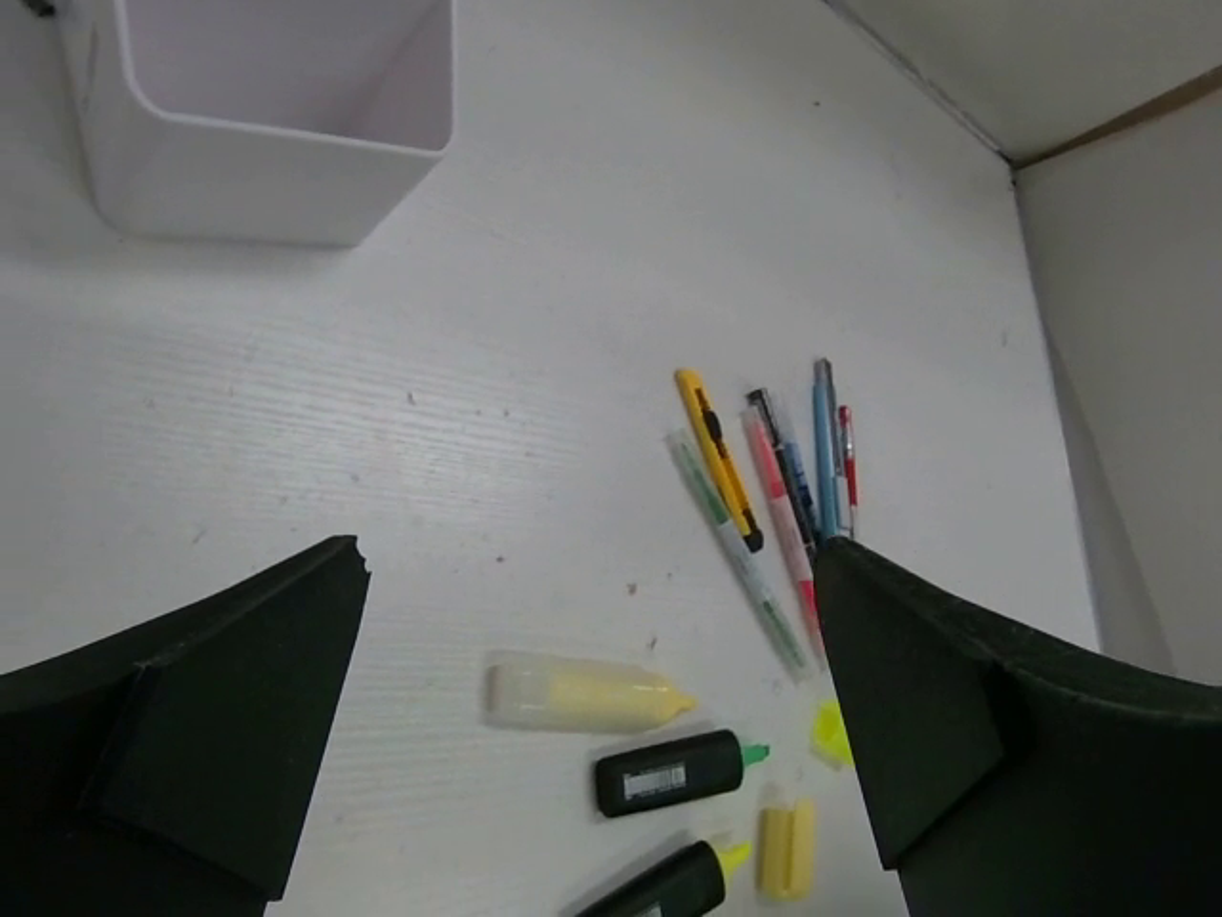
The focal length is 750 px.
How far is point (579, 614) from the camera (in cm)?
32.2
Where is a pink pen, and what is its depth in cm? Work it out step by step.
Position in the image: (757, 430)
Edge pixels: (749, 407), (822, 645)
Size in the image = √((822 - 749)² + (645 - 407)²) = 249 px
Actual size ≈ 14.0 cm
Depth = focal length · actual size / size in the image = 750 · 14.0 / 249 = 42.2 cm
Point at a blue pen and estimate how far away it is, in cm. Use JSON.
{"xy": [825, 419], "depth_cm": 46.6}
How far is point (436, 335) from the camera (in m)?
0.307
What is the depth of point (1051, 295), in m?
0.847
